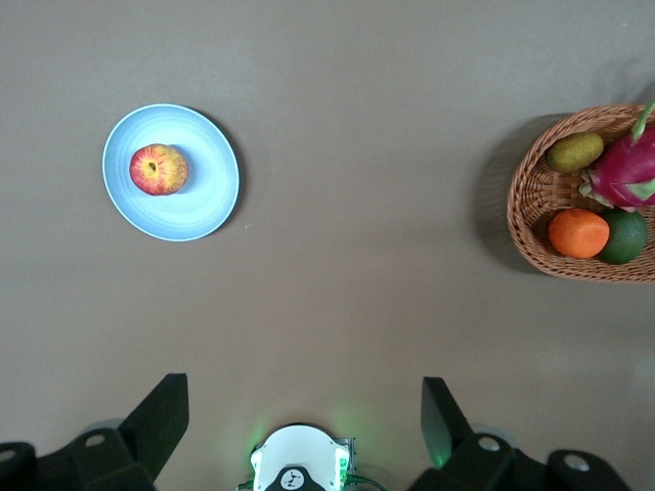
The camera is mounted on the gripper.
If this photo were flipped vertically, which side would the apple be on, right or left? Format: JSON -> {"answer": "left"}
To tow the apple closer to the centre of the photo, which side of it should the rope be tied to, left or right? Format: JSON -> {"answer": "right"}
